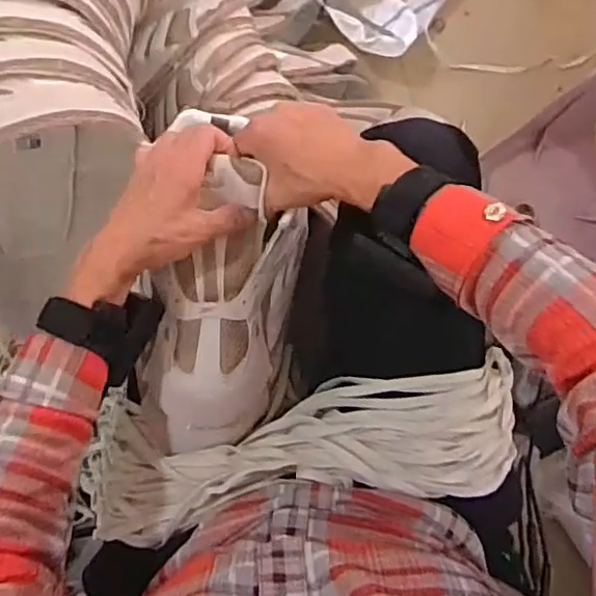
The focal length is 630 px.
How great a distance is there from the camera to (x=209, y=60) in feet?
1.994

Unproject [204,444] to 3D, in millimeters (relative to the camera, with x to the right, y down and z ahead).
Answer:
(-73, 113, 489)

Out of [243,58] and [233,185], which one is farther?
[243,58]

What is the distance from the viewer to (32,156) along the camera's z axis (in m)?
0.554

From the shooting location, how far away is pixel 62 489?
0.400 m

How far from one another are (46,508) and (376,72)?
0.759 m

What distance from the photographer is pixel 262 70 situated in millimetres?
649

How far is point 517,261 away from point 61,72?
1.191ft

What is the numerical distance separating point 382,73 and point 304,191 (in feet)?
1.836

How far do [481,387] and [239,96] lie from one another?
366 millimetres

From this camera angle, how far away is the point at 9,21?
488 mm

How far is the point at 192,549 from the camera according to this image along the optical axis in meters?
0.457

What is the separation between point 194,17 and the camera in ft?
1.959

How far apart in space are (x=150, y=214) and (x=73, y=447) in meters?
0.163

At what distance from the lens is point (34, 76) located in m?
0.473

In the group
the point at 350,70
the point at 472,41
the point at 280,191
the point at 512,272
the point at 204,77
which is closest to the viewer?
the point at 512,272

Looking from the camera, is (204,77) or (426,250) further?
(204,77)

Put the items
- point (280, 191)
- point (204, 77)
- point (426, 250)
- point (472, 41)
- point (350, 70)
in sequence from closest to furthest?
point (426, 250) → point (280, 191) → point (204, 77) → point (350, 70) → point (472, 41)

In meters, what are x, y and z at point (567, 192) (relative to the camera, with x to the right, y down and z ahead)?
(0.401, -0.157, 0.944)

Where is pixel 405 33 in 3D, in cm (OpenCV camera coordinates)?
(14.4, -35.4, 84.8)

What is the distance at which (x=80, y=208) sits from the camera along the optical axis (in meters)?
0.595

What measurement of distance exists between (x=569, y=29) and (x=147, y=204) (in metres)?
0.783
